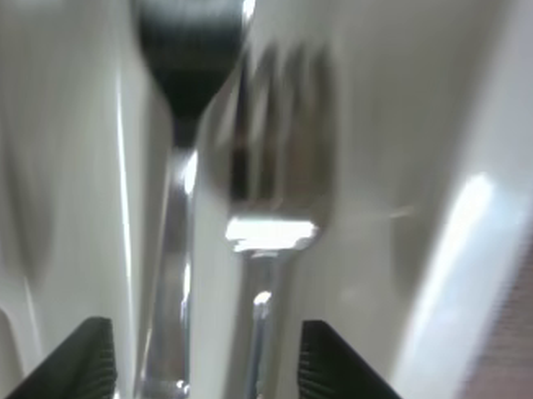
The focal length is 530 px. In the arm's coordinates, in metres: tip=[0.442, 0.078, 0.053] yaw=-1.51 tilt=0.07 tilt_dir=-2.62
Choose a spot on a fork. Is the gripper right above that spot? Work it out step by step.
Fork: pixel (282, 162)
Spot straight below the gripper: (194, 179)
Offset right in the picture ≈ 0.020 m
Offset up in the picture ≈ 0.015 m
Picture right, in the arm's axes = (cos(yaw), sin(yaw)) = (cos(-1.51), sin(-1.51)) = (0.061, -0.998)
Picture up, in the arm's axes = (-sin(yaw), cos(yaw)) = (0.998, 0.061)
Move = offset right × picture right + offset up × picture up = 0.020 × (0.061, -0.998) + 0.015 × (0.998, 0.061) = (0.016, -0.019) m
Goal = tip + move = (0.442, 0.078) + (0.016, -0.019) = (0.458, 0.059) m
Distance to move = √(0.016² + (-0.019)²) = 0.025 m
Lined up (within 0.02 m)? 0.025 ≥ 0.02, so no
